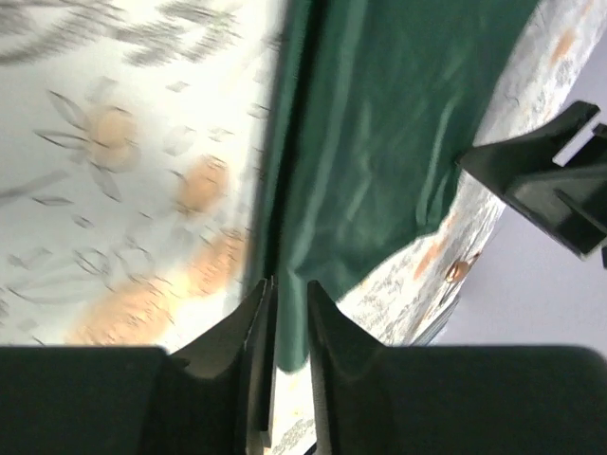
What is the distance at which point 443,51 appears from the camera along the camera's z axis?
21.5 centimetres

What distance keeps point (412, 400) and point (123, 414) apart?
0.022 metres

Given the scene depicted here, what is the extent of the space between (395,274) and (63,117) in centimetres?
33.0

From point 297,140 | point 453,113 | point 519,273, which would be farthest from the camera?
point 519,273

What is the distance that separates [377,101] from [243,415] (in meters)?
0.159

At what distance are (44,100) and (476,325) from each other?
96.5 centimetres

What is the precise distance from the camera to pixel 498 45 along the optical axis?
0.274 metres

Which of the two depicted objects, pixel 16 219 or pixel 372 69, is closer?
pixel 16 219

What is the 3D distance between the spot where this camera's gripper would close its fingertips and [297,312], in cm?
7.0

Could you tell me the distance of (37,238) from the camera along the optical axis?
97mm

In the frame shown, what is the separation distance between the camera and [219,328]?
94 millimetres

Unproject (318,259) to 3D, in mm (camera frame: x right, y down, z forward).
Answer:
(8, 17, 214)

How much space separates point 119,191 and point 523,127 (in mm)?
510

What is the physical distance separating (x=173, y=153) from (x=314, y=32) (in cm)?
6.3

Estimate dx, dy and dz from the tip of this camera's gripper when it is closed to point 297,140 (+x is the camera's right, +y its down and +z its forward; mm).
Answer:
(3, -54, 8)

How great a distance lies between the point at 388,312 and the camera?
437mm

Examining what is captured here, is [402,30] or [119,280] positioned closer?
[119,280]

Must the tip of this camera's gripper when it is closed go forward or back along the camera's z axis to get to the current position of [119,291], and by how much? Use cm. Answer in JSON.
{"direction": "back", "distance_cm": 2.3}

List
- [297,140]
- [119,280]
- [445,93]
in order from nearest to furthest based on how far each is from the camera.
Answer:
[119,280], [297,140], [445,93]

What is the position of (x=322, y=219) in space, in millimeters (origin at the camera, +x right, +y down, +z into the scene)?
(9, -4, 198)

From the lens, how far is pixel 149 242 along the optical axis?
126 millimetres

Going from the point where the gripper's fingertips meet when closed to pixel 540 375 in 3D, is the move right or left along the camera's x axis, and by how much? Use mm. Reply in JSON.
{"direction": "right", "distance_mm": 24}

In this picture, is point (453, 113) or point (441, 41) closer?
point (441, 41)

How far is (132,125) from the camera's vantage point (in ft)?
0.336

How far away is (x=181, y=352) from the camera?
3.11 inches

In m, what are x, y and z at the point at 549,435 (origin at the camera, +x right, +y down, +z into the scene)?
(0.018, 0.015, 0.030)

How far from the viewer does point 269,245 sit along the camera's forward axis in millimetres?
178
